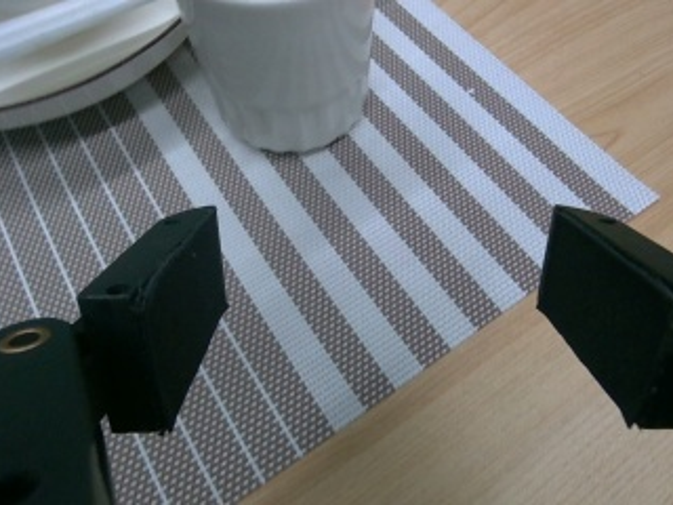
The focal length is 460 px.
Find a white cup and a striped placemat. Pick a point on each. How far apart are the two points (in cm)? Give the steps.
White cup: pixel (282, 49), depth ≈ 13.7 cm
Striped placemat: pixel (383, 230), depth ≈ 17.0 cm
Difference across the image ≈ 6.2 cm
Depth difference = 17.0 − 13.7 = 3.3 cm
Straight-line distance = √(difference across the image² + depth difference²) = √(6.2² + 3.3²) = 7.0 cm
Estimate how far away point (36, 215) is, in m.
0.170
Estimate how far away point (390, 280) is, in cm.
16.1
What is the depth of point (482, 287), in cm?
16.0
